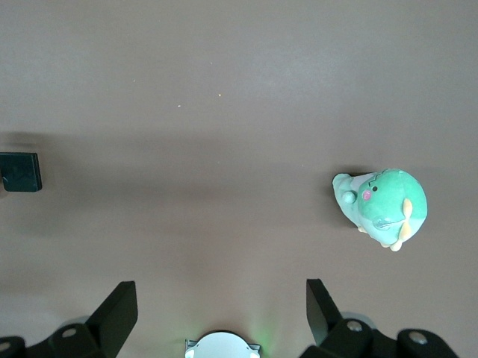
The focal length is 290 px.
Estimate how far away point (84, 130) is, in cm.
59.1
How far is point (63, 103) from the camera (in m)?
0.577
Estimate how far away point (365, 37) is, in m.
0.532
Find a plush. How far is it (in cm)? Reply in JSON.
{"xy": [384, 203], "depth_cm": 44.4}
